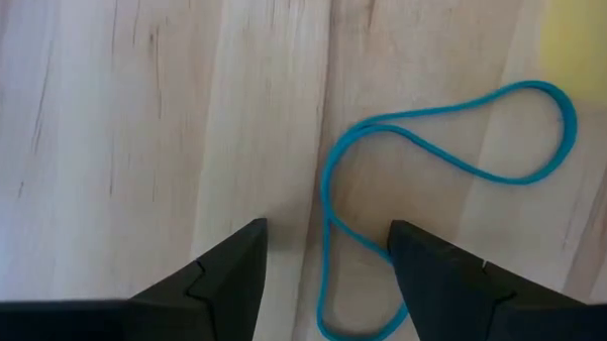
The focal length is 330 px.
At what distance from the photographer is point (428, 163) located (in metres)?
0.10

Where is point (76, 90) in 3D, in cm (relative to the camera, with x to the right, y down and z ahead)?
(-6.2, -2.2, 8.7)

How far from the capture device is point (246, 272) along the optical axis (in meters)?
0.08

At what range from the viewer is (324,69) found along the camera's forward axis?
0.09 m

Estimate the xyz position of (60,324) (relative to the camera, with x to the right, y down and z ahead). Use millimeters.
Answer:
(-26, 17, 34)

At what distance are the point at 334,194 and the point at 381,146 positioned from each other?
1.9 cm

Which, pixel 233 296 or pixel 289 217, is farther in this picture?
pixel 289 217

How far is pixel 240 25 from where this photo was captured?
0.09m

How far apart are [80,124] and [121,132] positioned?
1.1 cm

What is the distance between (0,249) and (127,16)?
0.08 metres

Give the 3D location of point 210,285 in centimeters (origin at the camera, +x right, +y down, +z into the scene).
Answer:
(-1.8, 2.2, 6.3)

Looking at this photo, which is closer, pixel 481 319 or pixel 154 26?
pixel 481 319

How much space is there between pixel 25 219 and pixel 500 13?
14.7cm

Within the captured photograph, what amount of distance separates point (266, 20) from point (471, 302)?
0.08 meters

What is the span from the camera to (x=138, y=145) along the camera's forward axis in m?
0.09

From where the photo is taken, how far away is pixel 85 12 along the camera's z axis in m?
0.08

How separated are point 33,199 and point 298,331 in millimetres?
89

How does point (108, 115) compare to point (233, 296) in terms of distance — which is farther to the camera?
point (108, 115)

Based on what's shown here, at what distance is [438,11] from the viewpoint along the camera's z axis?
8.9 centimetres

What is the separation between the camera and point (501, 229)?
0.337 feet

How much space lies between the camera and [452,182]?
9.9cm
